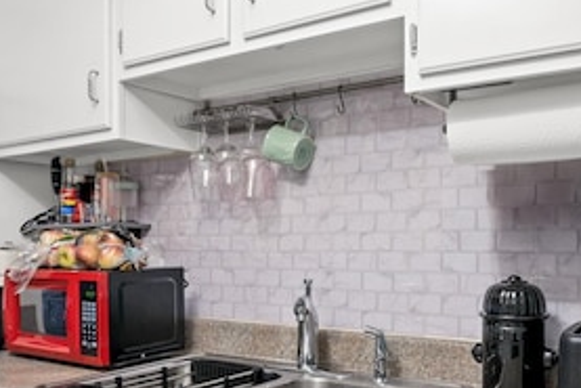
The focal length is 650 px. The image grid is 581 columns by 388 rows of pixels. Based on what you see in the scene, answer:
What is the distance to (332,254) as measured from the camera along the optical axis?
175 cm

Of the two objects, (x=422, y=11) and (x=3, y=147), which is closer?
(x=422, y=11)

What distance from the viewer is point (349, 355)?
65.1 inches

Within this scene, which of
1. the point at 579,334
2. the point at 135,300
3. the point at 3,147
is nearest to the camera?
the point at 579,334

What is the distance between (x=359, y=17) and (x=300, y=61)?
0.34m

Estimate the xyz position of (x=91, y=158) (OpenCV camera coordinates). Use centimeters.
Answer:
(-68, -11, 229)

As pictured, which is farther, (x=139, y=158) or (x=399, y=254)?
(x=139, y=158)

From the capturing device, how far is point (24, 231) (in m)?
2.27

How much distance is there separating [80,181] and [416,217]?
4.02 feet

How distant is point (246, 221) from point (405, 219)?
53cm

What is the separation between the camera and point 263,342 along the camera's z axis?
6.00 feet

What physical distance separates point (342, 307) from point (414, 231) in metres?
0.29

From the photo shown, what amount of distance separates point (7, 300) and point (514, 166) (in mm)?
1495

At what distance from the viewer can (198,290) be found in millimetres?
2046

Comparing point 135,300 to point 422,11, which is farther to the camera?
point 135,300

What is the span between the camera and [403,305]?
5.28 ft

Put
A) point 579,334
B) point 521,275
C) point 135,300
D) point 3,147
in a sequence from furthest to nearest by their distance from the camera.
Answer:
point 3,147, point 135,300, point 521,275, point 579,334

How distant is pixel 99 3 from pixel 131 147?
43 centimetres

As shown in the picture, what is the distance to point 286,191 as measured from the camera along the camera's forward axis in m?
1.86

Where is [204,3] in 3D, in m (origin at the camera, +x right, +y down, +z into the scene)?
(-0.20, -0.45, 1.61)

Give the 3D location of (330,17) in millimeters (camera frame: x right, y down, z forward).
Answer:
(88, -369, 1410)

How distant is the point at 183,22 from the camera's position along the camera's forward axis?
1656mm

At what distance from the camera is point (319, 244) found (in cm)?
178
